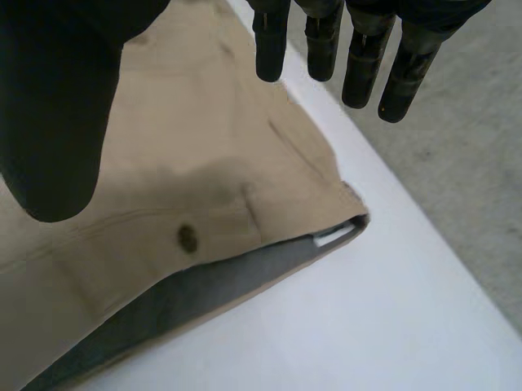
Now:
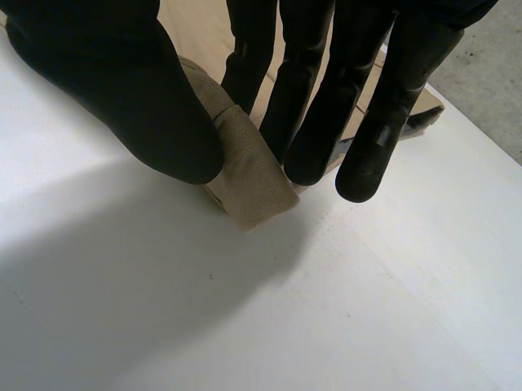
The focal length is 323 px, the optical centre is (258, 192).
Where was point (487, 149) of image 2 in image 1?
[429, 241]
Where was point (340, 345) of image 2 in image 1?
out of view
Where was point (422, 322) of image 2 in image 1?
out of view
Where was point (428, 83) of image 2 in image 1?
[390, 170]
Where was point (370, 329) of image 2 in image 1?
out of view
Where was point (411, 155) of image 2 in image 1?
[346, 248]
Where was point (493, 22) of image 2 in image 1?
[447, 131]
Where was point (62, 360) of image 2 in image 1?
out of view
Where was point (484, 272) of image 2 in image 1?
[382, 370]
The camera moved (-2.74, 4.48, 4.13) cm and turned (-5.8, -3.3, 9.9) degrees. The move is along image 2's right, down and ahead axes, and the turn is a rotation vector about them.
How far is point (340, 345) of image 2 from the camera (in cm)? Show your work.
In image 1: out of view, so can't triangulate
Estimated depth ~ 14.5 cm
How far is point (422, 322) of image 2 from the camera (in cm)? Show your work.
In image 1: out of view, so can't triangulate
Estimated depth ~ 18.1 cm
